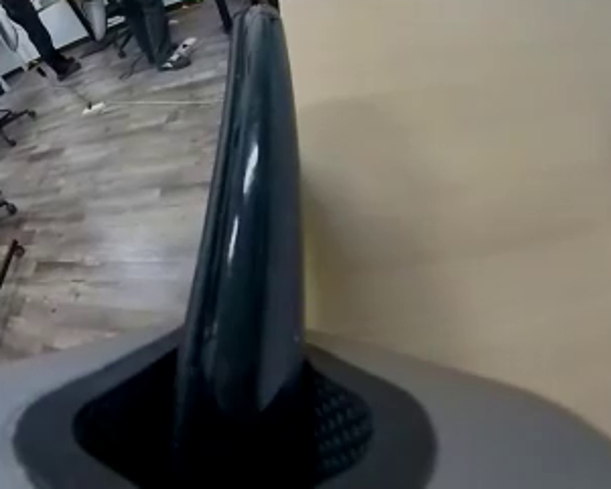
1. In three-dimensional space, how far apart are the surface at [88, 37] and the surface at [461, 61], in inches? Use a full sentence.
The distance of the surface at [88, 37] from the surface at [461, 61] is about 163 inches.
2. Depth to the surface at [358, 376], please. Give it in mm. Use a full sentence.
The camera is separated from the surface at [358, 376] by 85 millimeters.
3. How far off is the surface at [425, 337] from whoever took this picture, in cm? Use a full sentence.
The estimated depth of the surface at [425, 337] from the camera is 27 centimeters.
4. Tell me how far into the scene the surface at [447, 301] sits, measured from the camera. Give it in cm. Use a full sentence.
Relative to the camera, the surface at [447, 301] sits at a depth of 28 centimeters.
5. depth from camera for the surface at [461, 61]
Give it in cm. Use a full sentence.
The estimated depth of the surface at [461, 61] from the camera is 42 centimeters.
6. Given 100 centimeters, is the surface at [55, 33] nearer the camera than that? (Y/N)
N
